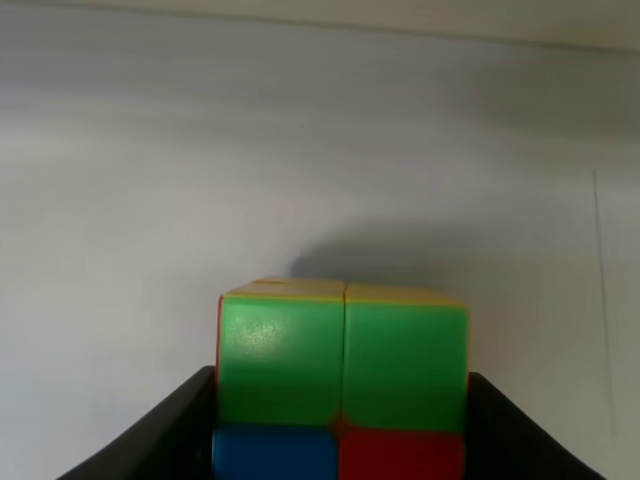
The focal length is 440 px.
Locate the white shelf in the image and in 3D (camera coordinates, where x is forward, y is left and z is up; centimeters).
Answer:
(315, 159), at (18.6, 0.2, 3.4)

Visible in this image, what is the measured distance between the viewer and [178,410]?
0.079 m

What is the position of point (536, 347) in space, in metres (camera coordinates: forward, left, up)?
(0.167, -0.086, -0.043)

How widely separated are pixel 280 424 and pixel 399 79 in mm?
161

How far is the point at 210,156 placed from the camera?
0.611 ft

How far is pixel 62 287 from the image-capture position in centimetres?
17.2

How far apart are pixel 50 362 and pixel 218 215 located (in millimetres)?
82

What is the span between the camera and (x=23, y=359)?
0.166 metres

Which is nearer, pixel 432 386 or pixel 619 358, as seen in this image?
pixel 432 386

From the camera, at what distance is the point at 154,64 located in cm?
19.8

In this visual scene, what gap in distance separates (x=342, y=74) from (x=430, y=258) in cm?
9.2

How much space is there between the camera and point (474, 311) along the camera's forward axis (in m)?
0.171

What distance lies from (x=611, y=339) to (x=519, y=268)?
0.148 ft

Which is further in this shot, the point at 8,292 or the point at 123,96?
the point at 123,96

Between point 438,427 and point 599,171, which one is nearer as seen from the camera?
point 438,427

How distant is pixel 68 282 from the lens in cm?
17.3

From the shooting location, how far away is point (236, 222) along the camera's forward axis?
7.04 inches

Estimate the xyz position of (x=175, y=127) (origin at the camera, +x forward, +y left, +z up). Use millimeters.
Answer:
(190, 62, 48)
